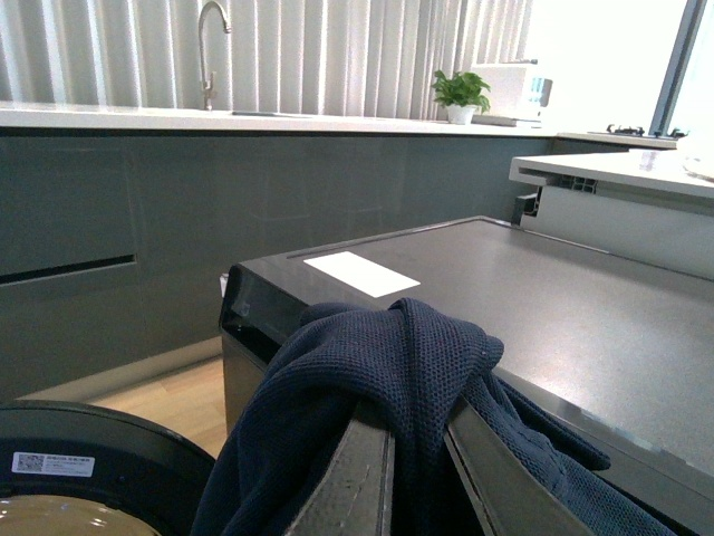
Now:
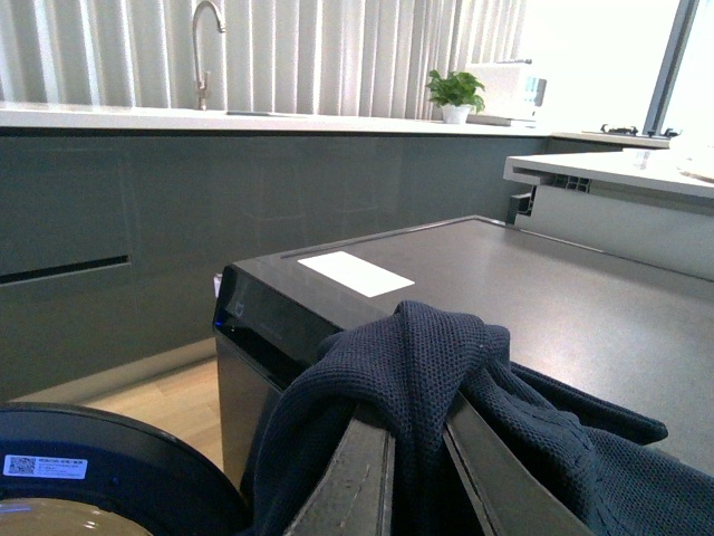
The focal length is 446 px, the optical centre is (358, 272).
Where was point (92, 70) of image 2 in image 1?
[98, 71]
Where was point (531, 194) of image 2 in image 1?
[537, 195]
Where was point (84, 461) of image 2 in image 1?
[91, 459]
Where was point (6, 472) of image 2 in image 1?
[14, 470]
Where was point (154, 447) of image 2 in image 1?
[160, 445]
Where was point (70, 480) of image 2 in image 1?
[78, 478]
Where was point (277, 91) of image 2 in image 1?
[282, 90]
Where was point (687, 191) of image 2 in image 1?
[694, 192]
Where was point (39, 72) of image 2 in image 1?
[47, 72]
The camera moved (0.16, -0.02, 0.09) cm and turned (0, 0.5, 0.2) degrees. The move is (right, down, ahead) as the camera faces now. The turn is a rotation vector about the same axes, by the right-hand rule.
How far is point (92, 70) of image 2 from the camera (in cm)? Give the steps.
Match in image 1: (98, 71)
Lens distortion: small
Corrected for the turn = (98, 71) rotated by (0, -0.5, -0.2) degrees = (92, 71)
Disparity in y = 71 - 70 = 1 px, too small to triangulate
Depth by eye ≈ 173.1 cm
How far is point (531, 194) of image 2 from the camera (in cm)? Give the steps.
Match in image 1: (537, 195)
Lens distortion: small
Corrected for the turn = (537, 195) rotated by (0, -0.5, -0.2) degrees = (532, 195)
Disparity in x = 532 - 531 = 1 px, too small to triangulate
Depth by eye ≈ 81.3 cm
